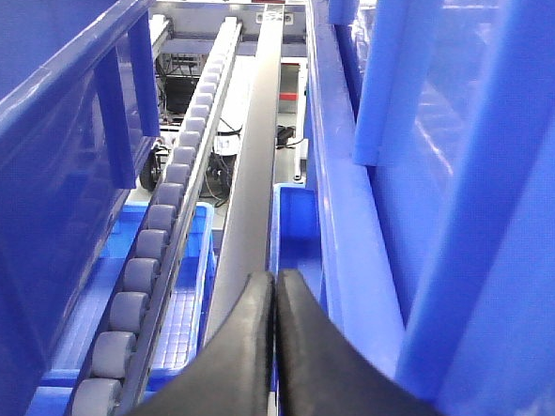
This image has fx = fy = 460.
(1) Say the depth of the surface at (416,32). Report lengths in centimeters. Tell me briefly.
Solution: Approximately 15.6 cm.
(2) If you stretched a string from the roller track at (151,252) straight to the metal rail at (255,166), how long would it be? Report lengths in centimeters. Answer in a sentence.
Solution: My estimate is 16.1 cm.
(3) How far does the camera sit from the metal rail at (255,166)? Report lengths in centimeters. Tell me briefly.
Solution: About 49.9 cm.
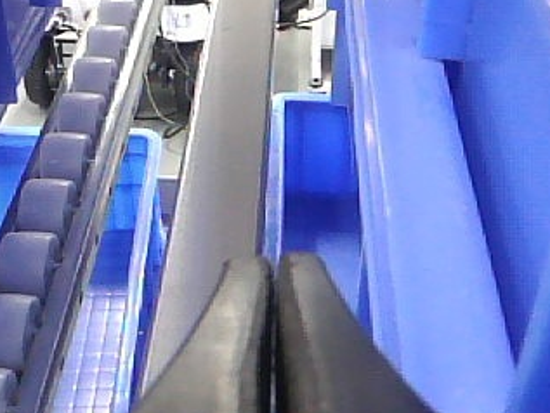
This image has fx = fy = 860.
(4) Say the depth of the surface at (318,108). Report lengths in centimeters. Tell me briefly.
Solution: Approximately 102.0 cm.
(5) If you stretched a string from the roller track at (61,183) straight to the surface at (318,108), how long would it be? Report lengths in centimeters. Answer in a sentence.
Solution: My estimate is 64.6 cm.
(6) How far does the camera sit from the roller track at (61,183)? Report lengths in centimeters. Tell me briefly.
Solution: About 40.2 cm.
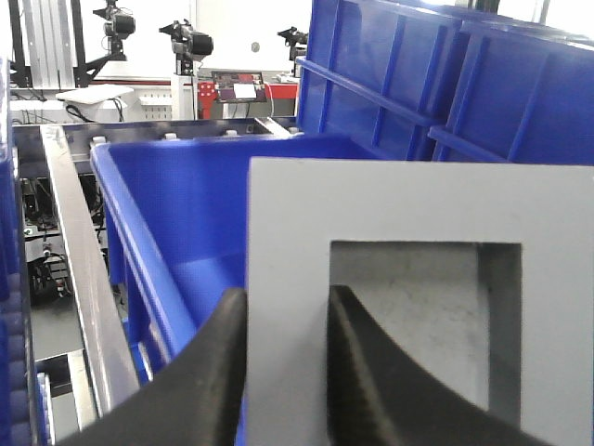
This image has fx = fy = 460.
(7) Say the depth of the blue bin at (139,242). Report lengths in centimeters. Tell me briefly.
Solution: Approximately 34.6 cm.
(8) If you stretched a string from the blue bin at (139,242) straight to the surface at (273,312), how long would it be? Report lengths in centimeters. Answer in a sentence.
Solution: My estimate is 26.4 cm.
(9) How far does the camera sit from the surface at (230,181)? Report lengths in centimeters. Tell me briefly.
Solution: About 57.9 cm.
